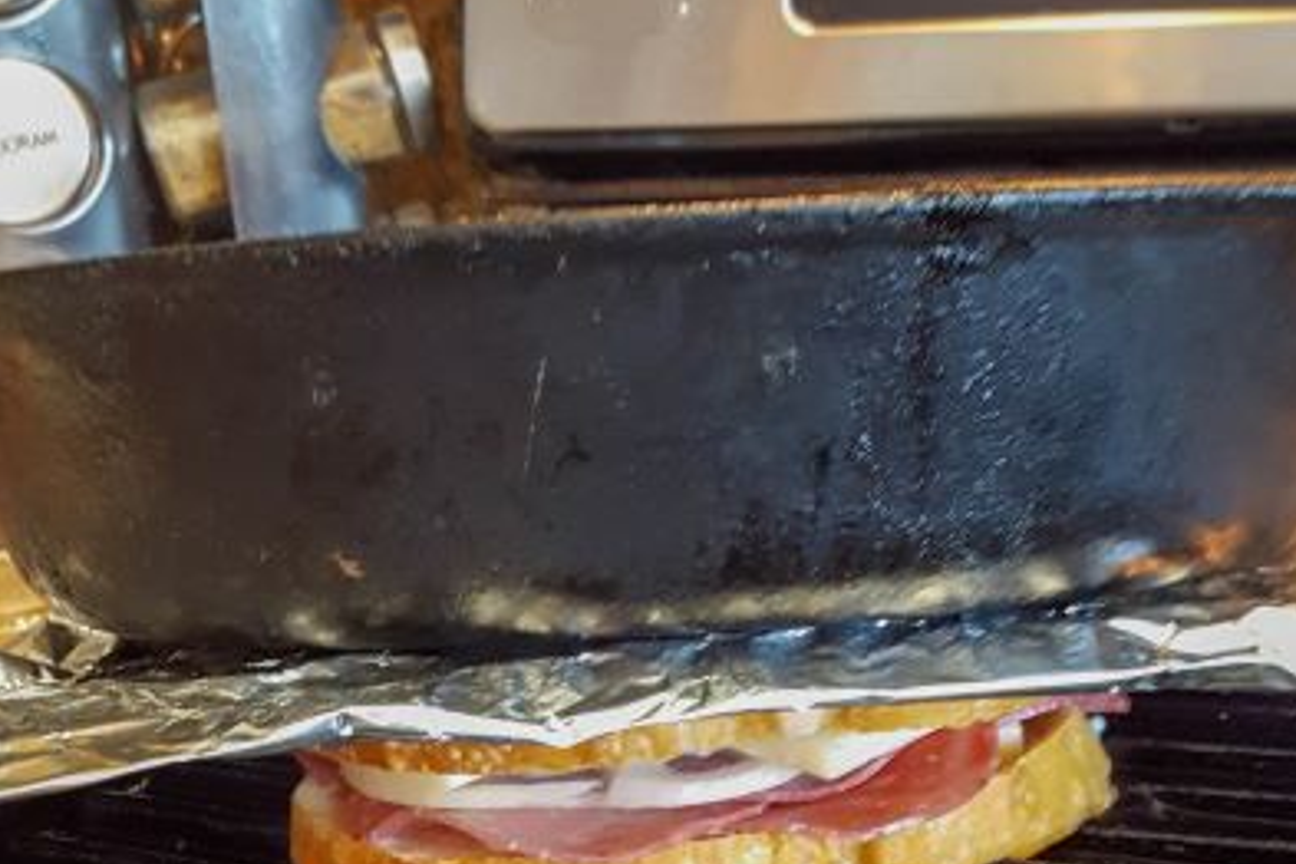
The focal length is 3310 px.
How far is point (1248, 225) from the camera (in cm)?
47.3
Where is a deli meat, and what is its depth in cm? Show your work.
Pixel: (651, 832)
Opposite edges: (347, 832), (987, 779)
Apparent size = sqrt((987 - 347)^2 + (832 - 779)^2) = 642 px
Physical size: about 10.7 cm
Depth = focal length * physical size / apparent size = 3310 * 10.7 / 642 = 55.2 cm
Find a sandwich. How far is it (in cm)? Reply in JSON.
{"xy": [687, 819], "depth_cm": 54.2}
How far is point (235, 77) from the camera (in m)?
0.70
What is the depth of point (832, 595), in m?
0.50
